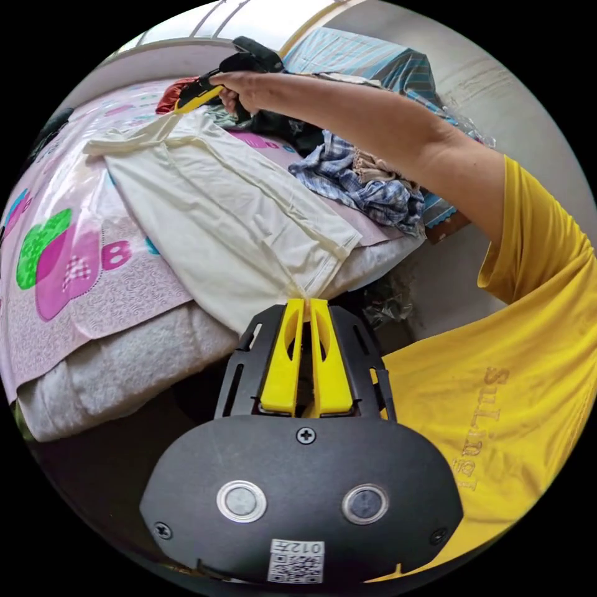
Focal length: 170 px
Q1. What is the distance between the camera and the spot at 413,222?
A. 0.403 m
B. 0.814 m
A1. B.

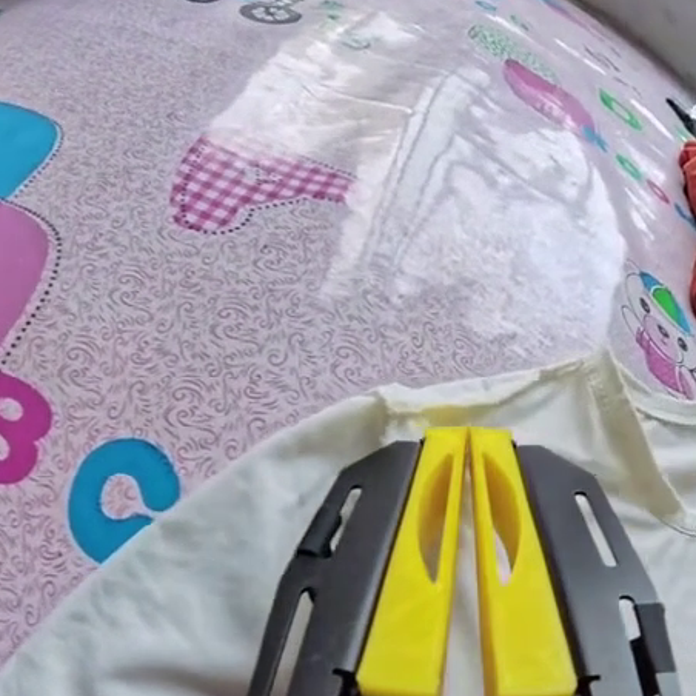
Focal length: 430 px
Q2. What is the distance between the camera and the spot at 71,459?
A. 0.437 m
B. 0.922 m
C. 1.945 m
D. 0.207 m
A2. D.

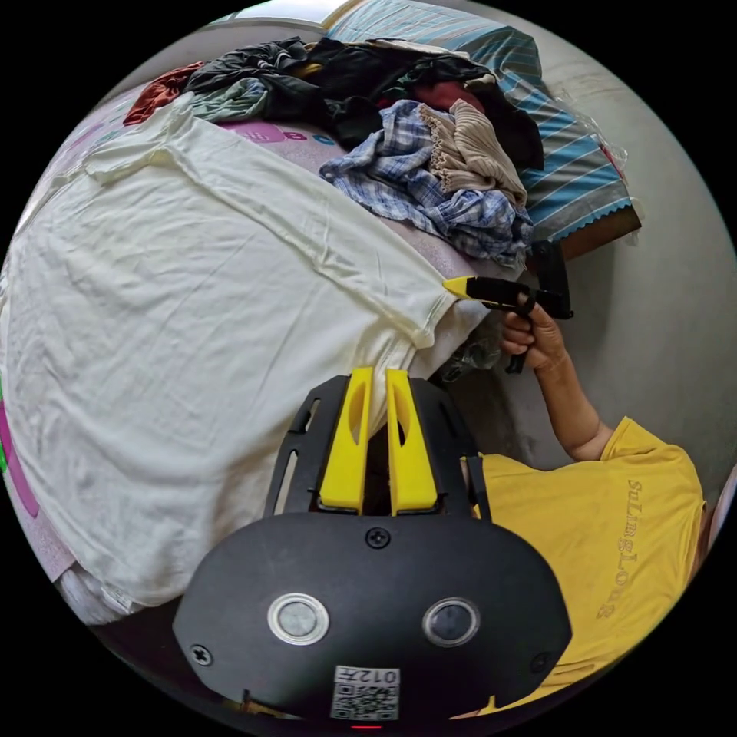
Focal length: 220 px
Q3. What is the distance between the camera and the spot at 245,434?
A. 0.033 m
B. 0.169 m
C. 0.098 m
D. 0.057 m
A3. B.

